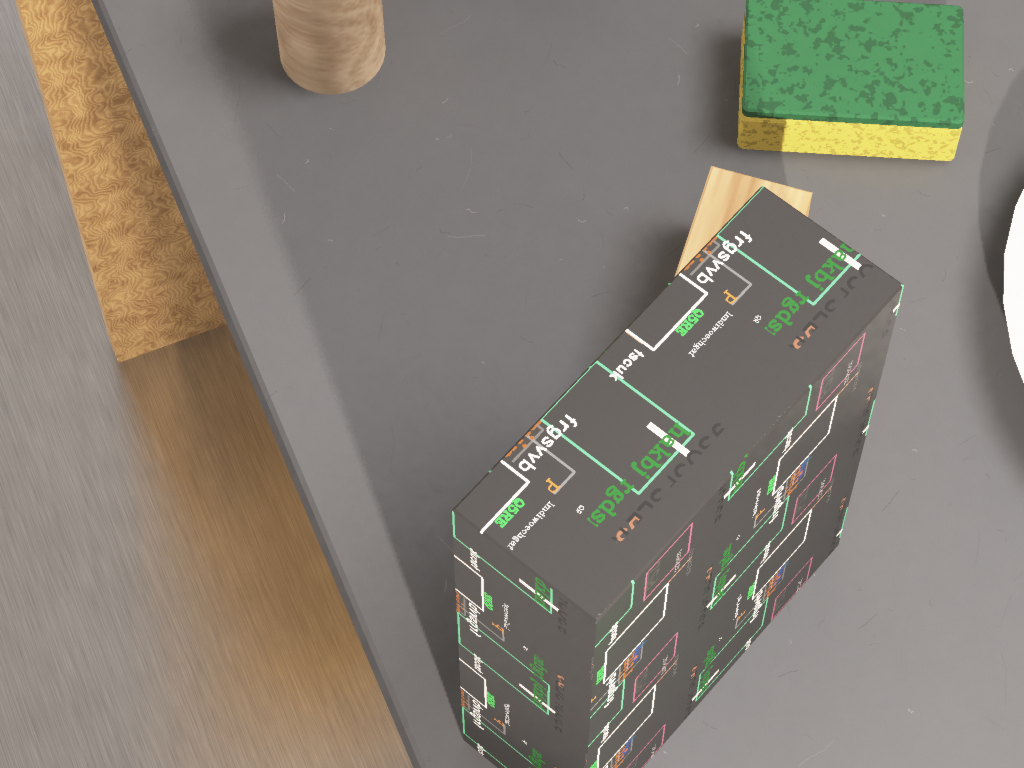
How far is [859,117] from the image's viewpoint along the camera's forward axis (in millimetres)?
1122

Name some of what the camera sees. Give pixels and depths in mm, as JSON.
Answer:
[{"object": "sponge", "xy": [852, 78], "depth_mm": 1130}]

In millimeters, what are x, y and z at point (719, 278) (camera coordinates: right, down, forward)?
(67, -34, 884)

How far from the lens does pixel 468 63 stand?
1.17 meters

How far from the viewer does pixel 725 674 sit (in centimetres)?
104.1

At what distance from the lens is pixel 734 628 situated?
3.287ft

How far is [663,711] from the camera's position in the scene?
990mm

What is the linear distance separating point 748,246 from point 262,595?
104.2cm

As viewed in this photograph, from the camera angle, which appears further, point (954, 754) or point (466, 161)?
point (466, 161)

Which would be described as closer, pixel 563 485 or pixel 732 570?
pixel 563 485

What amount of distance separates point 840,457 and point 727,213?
0.15 meters

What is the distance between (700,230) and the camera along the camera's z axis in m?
1.08

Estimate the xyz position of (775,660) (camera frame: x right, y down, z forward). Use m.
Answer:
(0.101, 0.106, 1.044)

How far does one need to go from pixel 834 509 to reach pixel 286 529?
0.93m

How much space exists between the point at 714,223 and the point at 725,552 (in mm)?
204

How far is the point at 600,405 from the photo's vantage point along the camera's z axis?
0.86 metres

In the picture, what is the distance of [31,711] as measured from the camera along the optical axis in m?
1.84
